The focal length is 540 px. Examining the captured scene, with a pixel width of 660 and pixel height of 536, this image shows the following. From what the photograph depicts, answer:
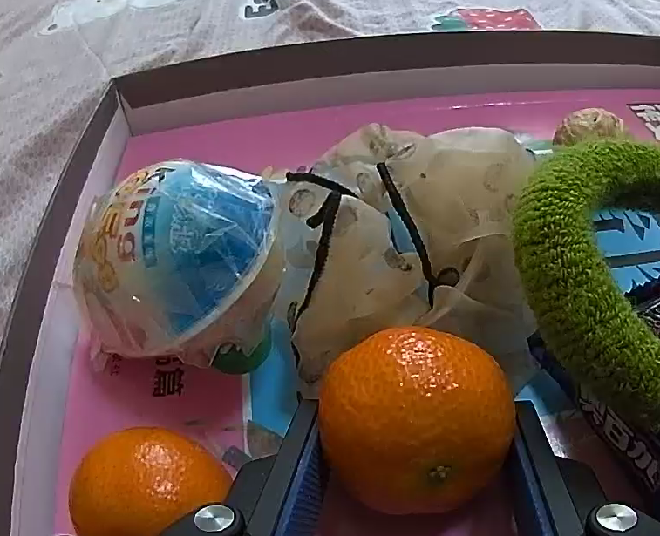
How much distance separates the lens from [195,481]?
9.8cm

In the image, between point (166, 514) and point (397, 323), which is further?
point (397, 323)

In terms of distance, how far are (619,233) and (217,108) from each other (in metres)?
0.174

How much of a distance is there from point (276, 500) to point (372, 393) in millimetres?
26

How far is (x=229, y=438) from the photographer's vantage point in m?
0.134

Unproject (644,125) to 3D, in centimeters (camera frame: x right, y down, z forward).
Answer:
(14.3, -6.8, 21.2)

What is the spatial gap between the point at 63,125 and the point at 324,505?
210 millimetres

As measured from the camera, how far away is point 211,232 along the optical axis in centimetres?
11.6

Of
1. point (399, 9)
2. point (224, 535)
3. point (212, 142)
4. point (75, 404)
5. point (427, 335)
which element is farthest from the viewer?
point (399, 9)

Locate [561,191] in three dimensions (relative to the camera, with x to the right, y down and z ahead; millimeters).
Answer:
(49, -17, 106)

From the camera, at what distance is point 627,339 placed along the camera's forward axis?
0.091 metres

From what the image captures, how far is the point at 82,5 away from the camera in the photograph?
0.354m

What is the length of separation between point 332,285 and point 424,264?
0.021 metres

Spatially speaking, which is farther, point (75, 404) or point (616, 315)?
point (75, 404)

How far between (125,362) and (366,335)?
0.079 meters

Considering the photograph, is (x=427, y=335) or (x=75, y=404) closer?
(x=427, y=335)

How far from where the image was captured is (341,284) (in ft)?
0.398

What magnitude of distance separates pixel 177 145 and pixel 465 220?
0.146m

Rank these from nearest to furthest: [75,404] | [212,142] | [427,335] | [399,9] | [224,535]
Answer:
1. [224,535]
2. [427,335]
3. [75,404]
4. [212,142]
5. [399,9]

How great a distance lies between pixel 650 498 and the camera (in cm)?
9.9

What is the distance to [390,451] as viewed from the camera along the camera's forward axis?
9.3 cm

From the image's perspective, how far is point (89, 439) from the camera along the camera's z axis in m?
0.136

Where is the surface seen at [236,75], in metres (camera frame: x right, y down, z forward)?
(-0.043, -0.084, 0.226)
